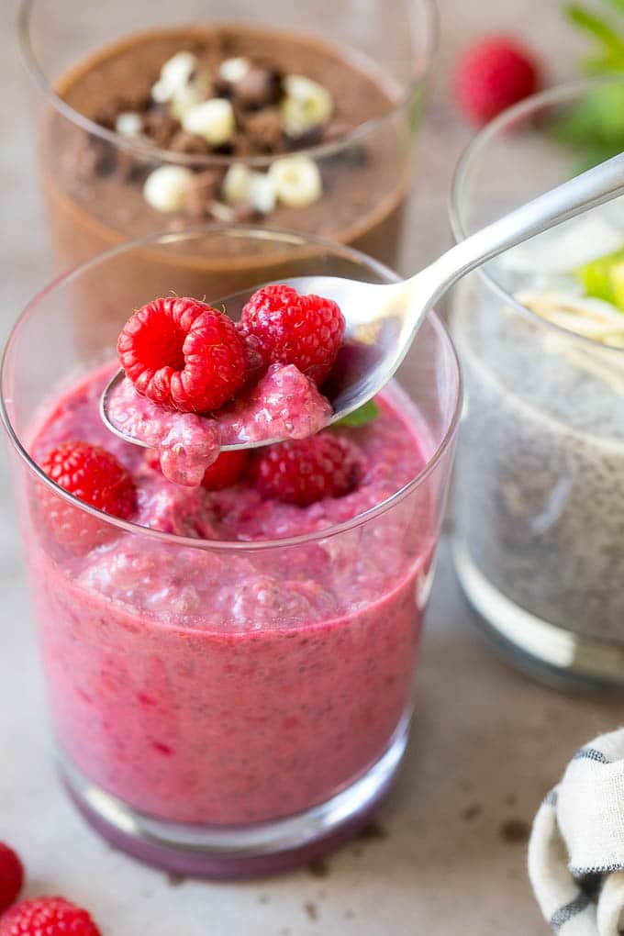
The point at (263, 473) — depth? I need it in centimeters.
34.8 cm.

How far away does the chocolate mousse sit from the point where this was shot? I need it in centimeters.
43.6 cm.

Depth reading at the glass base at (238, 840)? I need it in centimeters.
37.1 cm.

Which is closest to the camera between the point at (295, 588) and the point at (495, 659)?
The point at (295, 588).

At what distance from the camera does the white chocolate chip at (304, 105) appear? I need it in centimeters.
45.0 cm.

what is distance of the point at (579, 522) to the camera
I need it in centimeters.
38.9 cm.

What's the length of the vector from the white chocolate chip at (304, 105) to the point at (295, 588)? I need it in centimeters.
15.7 cm.

